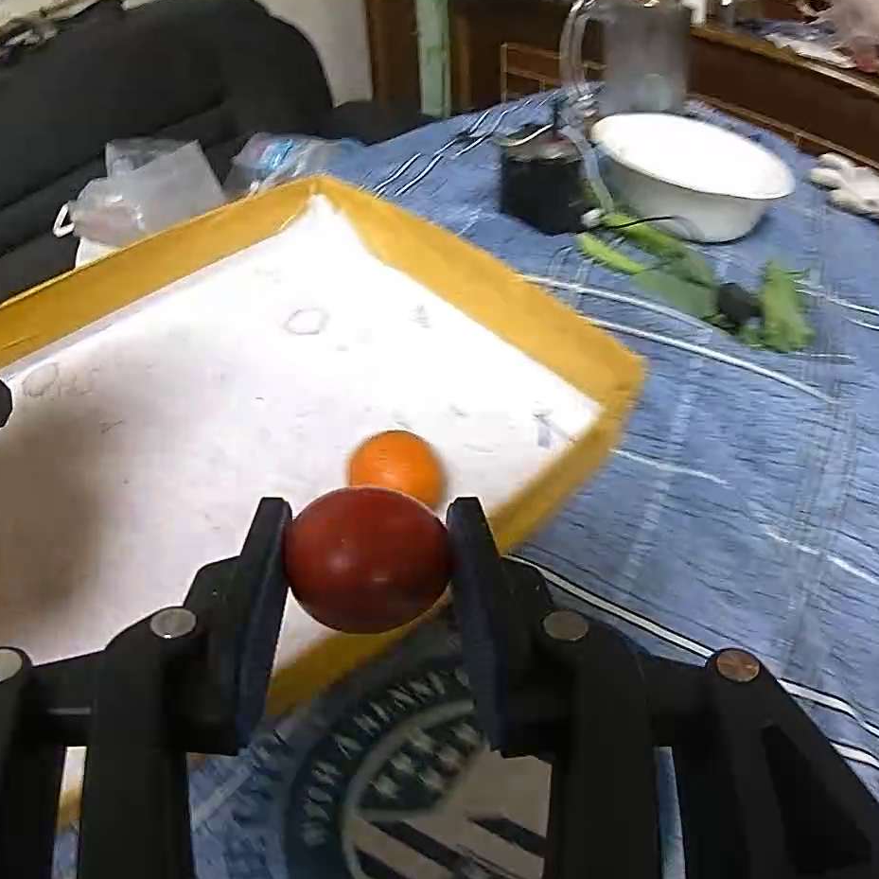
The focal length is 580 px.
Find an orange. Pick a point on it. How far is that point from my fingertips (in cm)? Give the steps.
Where the fingertips would meet: pixel (369, 530), depth ~ 12.9 cm
Orange: pixel (396, 467), depth ~ 19.9 cm
Ahead = object depth - fingertip depth = 19.9 - 12.9 = 7.0 cm
Right of the fingertips ~ 1.0 cm
Down from the fingertips ~ -0.3 cm
Distance = sqrt(ahead**2 + right**2 + down**2) = sqrt(7.0**2 + 1.0**2 + (-0.3)**2) = 7.1 cm
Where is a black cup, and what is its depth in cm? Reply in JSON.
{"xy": [538, 185], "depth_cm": 34.1}
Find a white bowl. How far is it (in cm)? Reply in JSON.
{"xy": [694, 170], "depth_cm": 38.0}
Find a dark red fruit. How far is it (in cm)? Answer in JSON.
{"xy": [369, 559], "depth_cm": 9.6}
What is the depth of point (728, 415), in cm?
22.9
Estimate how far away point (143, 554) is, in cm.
20.6
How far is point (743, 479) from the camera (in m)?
0.208
